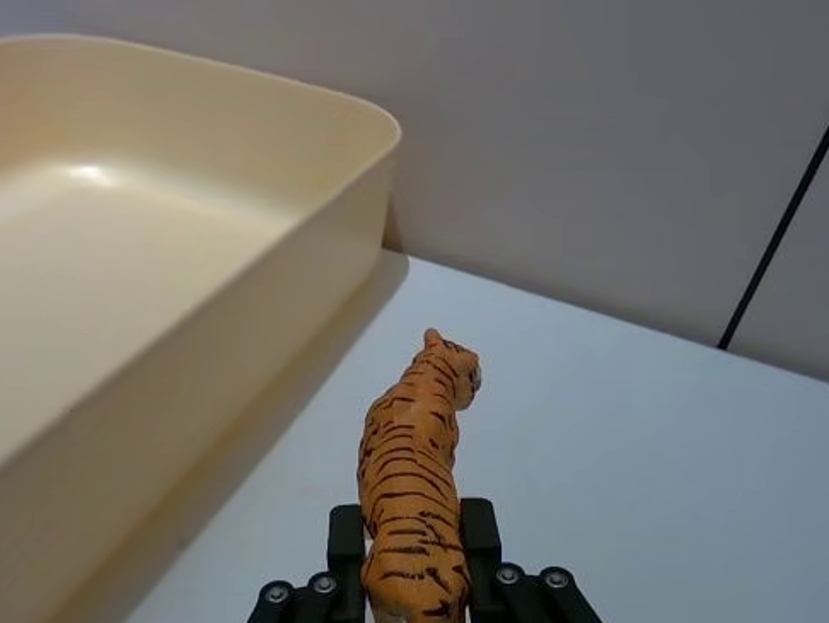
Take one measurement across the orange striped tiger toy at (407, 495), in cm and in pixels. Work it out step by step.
Physical span ≈ 2.5 cm
Edges: (359, 493), (459, 499)
Span in pixels = √((459 − 359)² + (499 − 493)²) = 100 px
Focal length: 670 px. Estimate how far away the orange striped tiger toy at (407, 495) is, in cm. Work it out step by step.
Distance = focal length × physical span / span in pixels = 670 × 2.5 / 100 = 16.8 cm
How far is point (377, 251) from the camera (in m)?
0.360
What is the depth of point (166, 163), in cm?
41.2
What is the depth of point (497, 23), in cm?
31.6
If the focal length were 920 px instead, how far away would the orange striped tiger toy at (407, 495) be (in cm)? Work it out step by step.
Distance = focal length × physical span / span in pixels = 920 × 2.5 / 100 = 23.0 cm
